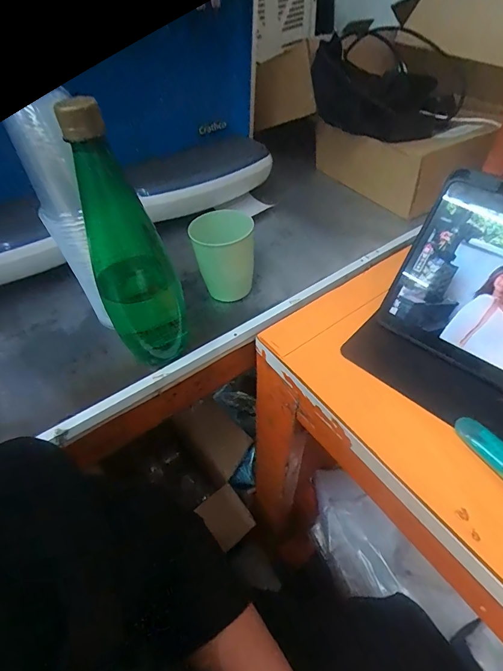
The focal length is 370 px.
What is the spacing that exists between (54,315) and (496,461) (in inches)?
20.57

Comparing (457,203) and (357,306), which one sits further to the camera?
(357,306)

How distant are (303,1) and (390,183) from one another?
53.4 centimetres

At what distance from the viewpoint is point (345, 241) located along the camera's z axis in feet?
2.001

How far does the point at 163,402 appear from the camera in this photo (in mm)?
437

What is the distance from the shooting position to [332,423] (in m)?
0.377

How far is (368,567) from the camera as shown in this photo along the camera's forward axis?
80.4cm

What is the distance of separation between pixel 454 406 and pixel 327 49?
54.8 cm

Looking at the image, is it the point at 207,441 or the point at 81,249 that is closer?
the point at 81,249

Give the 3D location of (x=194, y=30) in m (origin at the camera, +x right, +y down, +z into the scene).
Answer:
(-0.070, -0.373, 0.454)

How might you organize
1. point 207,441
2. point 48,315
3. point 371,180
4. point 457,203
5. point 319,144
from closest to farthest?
point 457,203
point 48,315
point 371,180
point 319,144
point 207,441

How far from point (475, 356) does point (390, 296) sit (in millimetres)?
107

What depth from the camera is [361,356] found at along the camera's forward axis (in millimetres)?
421

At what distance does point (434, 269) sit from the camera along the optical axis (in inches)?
15.68

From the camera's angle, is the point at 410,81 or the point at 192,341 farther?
the point at 410,81

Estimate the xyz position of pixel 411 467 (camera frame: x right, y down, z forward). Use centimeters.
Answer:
(14.6, 12.0, 33.8)

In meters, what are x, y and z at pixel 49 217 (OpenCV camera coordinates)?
(-0.202, -0.117, 0.370)

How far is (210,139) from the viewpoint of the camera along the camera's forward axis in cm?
66.2

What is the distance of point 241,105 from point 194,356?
53.5 centimetres

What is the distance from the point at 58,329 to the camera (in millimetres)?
477

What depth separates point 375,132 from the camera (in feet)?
1.884

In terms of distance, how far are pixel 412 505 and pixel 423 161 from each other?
45.3cm

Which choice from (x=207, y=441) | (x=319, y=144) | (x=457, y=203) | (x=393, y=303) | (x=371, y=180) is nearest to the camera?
(x=457, y=203)
